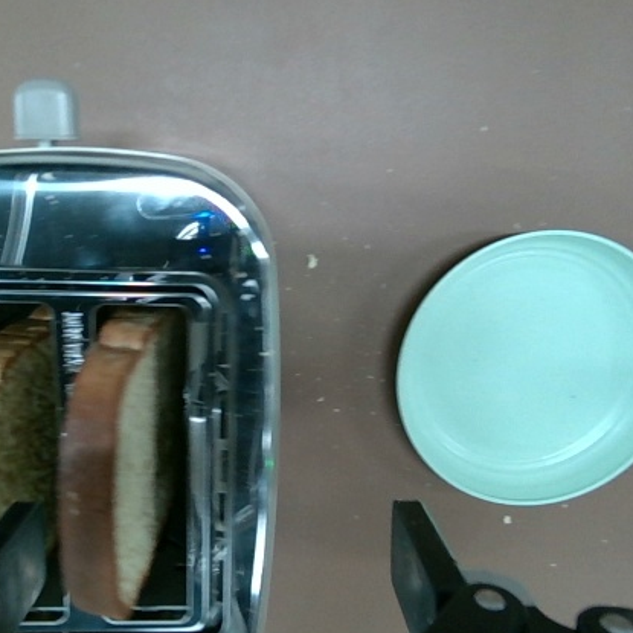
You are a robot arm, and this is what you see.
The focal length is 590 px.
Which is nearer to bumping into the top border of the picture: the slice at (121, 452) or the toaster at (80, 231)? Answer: the toaster
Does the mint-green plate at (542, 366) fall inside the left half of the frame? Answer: no
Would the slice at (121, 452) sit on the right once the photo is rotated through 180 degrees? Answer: yes
